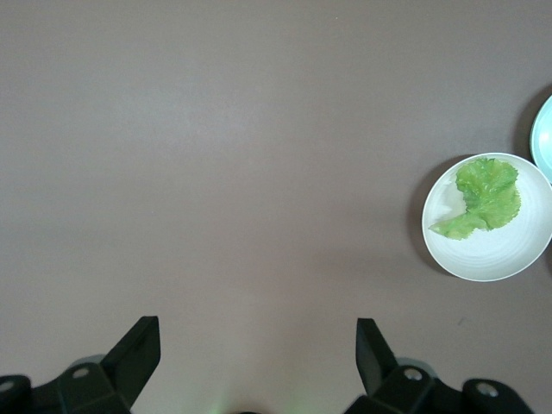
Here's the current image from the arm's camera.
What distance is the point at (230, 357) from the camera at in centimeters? approx. 66.4 cm
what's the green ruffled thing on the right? It looks like a piece of lettuce.
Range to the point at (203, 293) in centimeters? approx. 64.7 cm
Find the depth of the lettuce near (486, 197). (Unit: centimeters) approx. 57.0 cm
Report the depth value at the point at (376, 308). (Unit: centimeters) approx. 63.3 cm
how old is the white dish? Can't tell the white dish's age from a photo.
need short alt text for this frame Black gripper fingers over a plain grayish surface, with a leafy green on a white dish and part of a light blue dish at the right edge.
